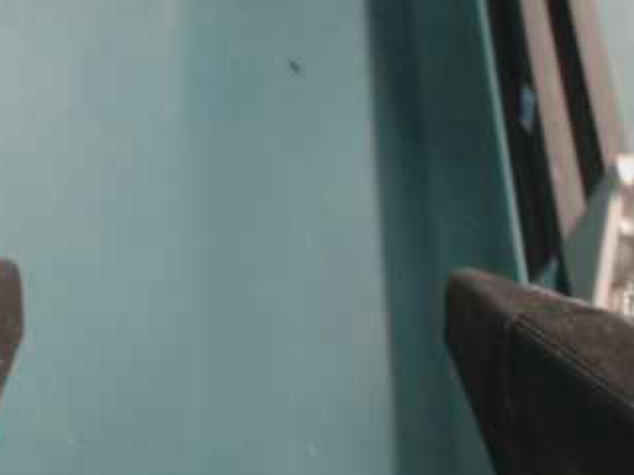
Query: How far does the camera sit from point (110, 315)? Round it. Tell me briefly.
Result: From where the picture was taken, point (110, 315) is about 27 centimetres away.
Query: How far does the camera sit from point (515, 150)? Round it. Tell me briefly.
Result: From where the picture was taken, point (515, 150) is about 30 centimetres away.
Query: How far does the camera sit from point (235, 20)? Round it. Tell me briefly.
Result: From where the picture was taken, point (235, 20) is about 33 centimetres away.
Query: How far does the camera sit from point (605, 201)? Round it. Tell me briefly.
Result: From where the picture was taken, point (605, 201) is about 24 centimetres away.
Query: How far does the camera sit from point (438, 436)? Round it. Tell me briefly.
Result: From where the picture was taken, point (438, 436) is about 27 centimetres away.
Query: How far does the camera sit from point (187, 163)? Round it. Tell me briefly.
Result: From where the picture was taken, point (187, 163) is about 30 centimetres away.
